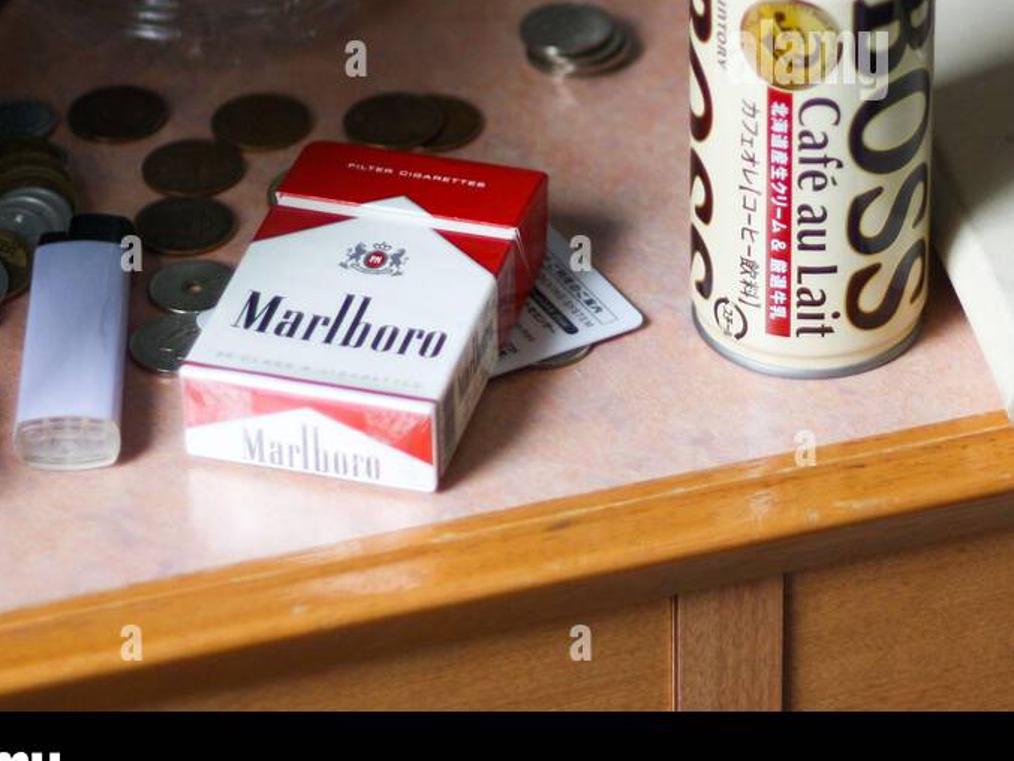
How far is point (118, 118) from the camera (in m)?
0.816
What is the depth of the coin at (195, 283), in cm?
73.5
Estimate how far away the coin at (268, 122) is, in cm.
81.7
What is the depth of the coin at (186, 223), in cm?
76.3
